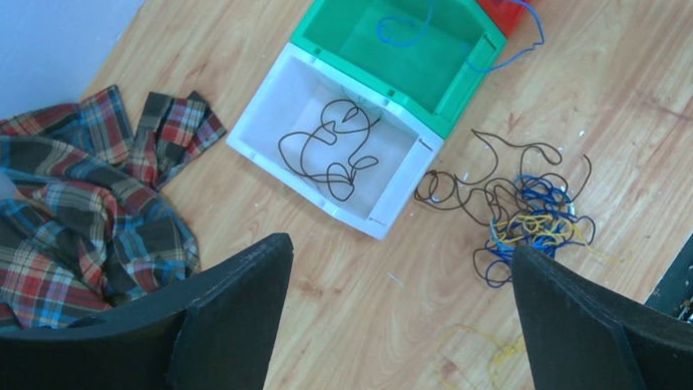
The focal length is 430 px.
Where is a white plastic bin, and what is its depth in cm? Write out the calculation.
Position in the image: (305, 84)
Edges: (256, 91), (412, 190)
Size in the image = √((412 - 256)² + (190 - 91)²) = 185 px
Physical size ≈ 18.5 cm
Distance from the camera = focal length × physical size / size in the image = 430 × 18.5 / 185 = 43.0 cm
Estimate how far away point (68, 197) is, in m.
0.49
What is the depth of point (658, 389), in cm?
6.3
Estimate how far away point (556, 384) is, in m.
0.10
